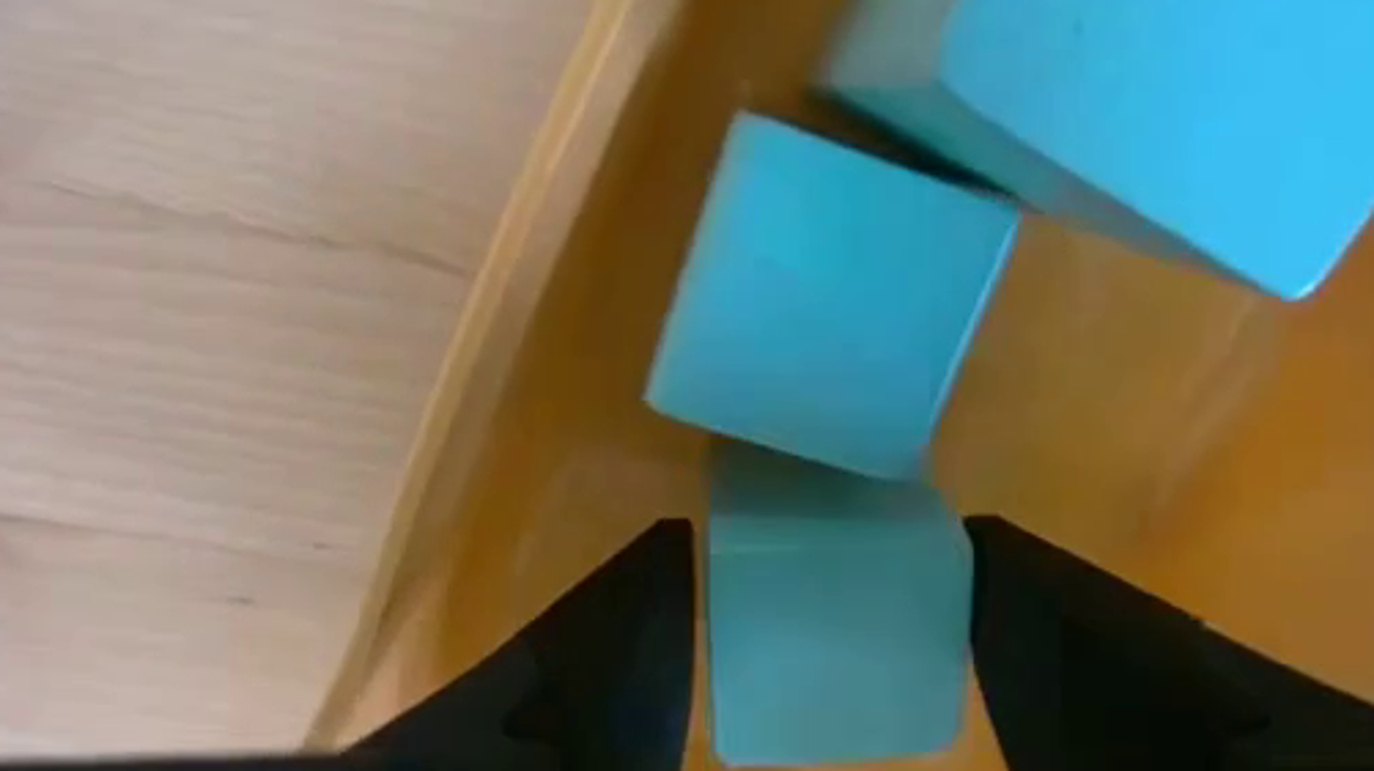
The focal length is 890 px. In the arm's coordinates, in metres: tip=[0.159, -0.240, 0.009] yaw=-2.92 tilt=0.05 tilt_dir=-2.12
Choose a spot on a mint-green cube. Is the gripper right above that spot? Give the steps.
Mint-green cube: at (832, 659)
Spot straight below the gripper: (835, 554)
Offset right in the image ≈ -0.002 m
Offset up in the image ≈ -0.006 m
Image right, in the arm's axes = (cos(yaw), sin(yaw)) = (cos(-2.92), sin(-2.92)) = (-0.976, -0.220)
Image up, in the arm's axes = (-sin(yaw), cos(yaw)) = (0.220, -0.976)
Move = offset right × image right + offset up × image up = -0.002 × (-0.976, -0.220) + (-0.006) × (0.220, -0.976) = (0.001, 0.006) m
Target = tip + move = (0.159, -0.240) + (0.001, 0.006) = (0.160, -0.234) m
Distance to move = √(0.001² + 0.006²) = 0.006 m
Lined up (within 0.02 m)? 0.006 < 0.02, so yes
